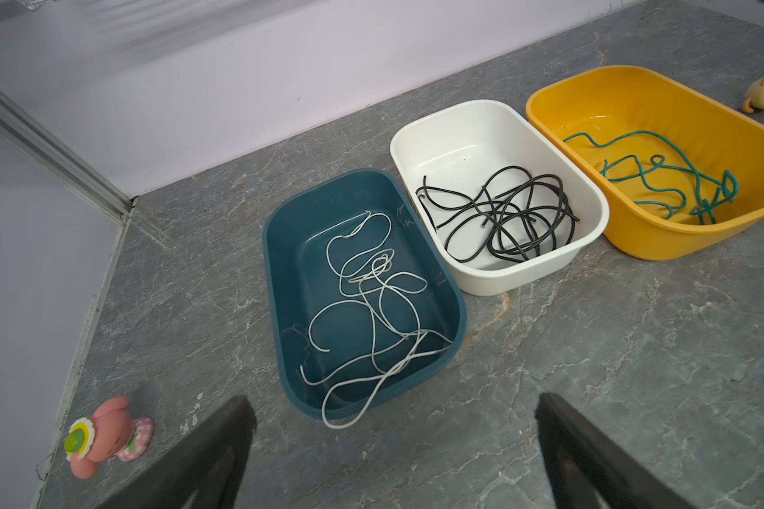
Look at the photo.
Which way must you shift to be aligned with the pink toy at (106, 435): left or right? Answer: In this image, the pink toy at (106, 435) sits on the gripper's left.
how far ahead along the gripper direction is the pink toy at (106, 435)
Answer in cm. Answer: The remaining forward travel before the fingers are even with the pink toy at (106, 435) is 10.3 cm.
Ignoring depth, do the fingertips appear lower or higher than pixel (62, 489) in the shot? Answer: The fingertips are higher in the shot.
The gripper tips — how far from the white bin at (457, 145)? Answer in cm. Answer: The distance from the fingertips to the white bin at (457, 145) is 39.8 cm.
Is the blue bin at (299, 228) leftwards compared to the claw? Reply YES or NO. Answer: YES
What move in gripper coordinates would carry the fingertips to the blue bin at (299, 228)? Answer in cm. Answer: The TCP reaches the blue bin at (299, 228) after a tool-frame translation of 11.1 cm to the left, 5.6 cm down and 28.7 cm forward.
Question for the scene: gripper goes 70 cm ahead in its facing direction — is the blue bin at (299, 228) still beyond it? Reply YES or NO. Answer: NO
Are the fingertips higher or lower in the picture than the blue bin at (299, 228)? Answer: In the picture, the fingertips appear lower than the blue bin at (299, 228).
